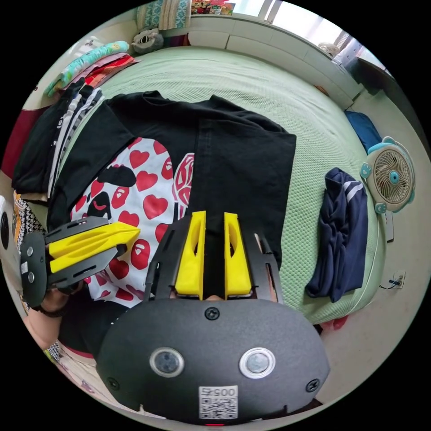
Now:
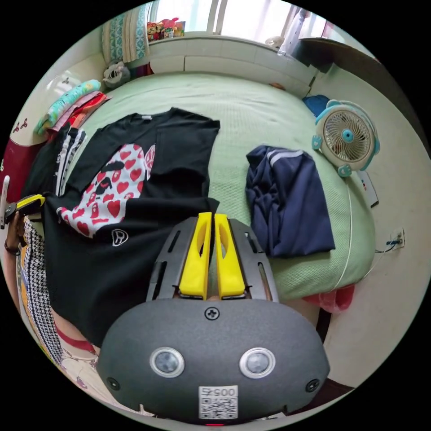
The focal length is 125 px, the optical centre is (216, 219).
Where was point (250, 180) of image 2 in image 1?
[328, 213]
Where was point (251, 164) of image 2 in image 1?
[328, 191]
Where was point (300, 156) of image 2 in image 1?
[361, 189]
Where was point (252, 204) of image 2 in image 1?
[326, 242]
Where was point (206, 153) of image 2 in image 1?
[284, 159]
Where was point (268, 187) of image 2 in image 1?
[341, 225]
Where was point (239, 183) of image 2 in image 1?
[314, 210]
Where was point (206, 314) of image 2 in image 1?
on the gripper
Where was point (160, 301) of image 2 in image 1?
on the gripper
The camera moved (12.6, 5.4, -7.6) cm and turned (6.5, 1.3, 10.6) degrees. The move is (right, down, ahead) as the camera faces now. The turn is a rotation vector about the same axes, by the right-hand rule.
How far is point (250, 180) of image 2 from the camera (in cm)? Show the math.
Match in image 1: (328, 213)
Lens distortion: too large to triangulate
Estimated depth ≈ 26.0 cm
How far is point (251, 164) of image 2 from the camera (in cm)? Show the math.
Match in image 1: (328, 191)
Lens distortion: too large to triangulate
Estimated depth ≈ 27.1 cm
